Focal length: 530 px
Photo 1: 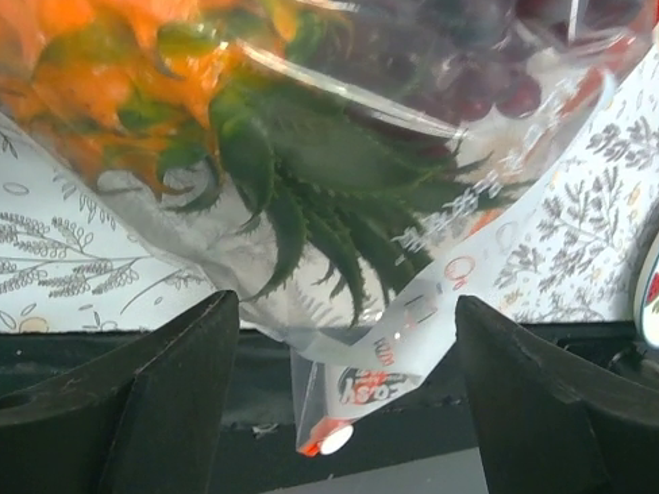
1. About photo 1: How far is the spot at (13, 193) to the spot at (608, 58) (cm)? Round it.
20 centimeters
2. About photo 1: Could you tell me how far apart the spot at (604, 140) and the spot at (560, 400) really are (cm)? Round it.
33 centimeters
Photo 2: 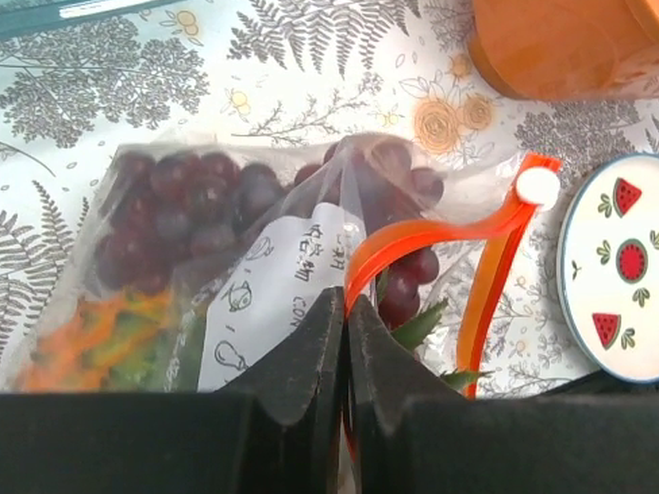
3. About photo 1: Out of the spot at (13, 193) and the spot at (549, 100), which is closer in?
the spot at (549, 100)
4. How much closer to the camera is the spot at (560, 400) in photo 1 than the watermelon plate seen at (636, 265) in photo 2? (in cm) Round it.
40 centimeters
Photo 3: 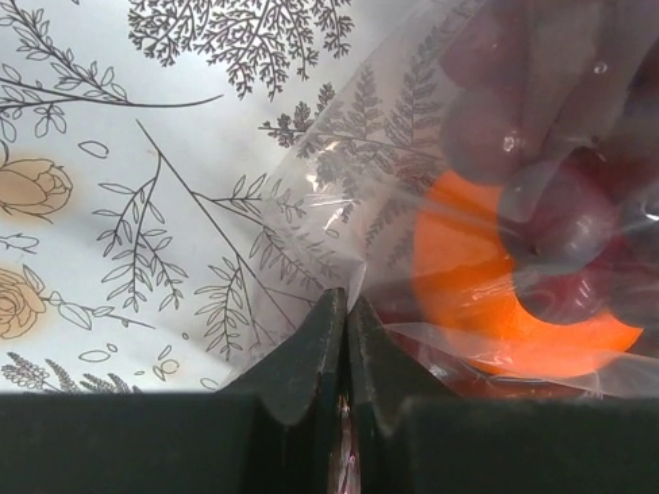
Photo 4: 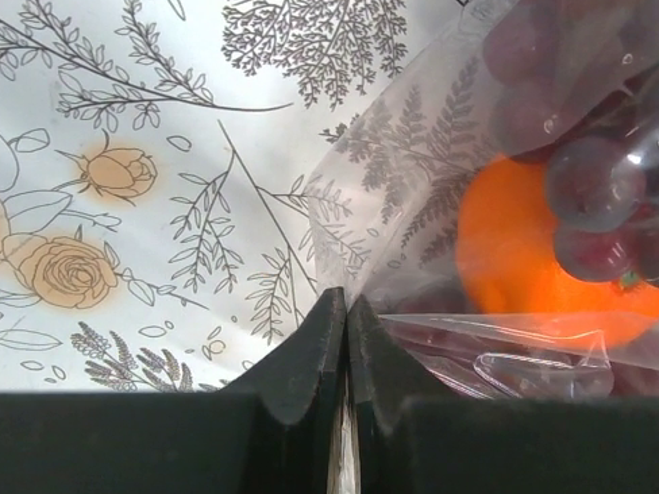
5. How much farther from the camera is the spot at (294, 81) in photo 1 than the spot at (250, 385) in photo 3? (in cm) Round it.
3 centimeters
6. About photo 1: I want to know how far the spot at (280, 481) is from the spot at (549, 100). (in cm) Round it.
29 centimeters
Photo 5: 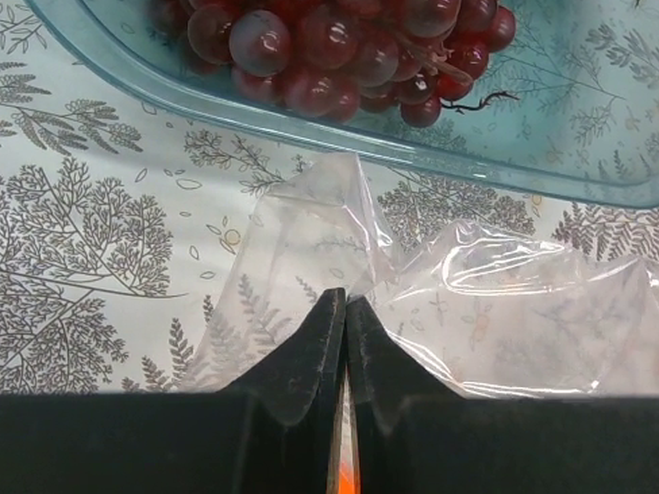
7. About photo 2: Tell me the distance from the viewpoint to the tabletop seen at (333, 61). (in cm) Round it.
38 centimeters
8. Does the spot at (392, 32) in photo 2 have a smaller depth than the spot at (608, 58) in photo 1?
no
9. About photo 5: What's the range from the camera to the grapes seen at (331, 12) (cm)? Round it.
17 centimeters
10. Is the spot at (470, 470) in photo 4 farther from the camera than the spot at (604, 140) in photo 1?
no
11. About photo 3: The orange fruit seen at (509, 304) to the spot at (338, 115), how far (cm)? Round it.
7 centimeters
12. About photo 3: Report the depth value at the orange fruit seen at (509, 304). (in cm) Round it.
13 centimeters
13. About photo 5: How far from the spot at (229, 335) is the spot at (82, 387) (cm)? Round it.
7 centimeters
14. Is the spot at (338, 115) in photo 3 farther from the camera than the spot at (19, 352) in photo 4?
no
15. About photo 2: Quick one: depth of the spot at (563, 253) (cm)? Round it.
43 centimeters
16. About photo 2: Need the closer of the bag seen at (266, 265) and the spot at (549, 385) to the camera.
the bag seen at (266, 265)
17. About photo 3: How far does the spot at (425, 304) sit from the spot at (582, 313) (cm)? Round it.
4 centimeters
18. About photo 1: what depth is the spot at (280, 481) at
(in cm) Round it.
34 centimeters
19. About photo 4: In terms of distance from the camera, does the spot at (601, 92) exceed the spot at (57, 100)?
no
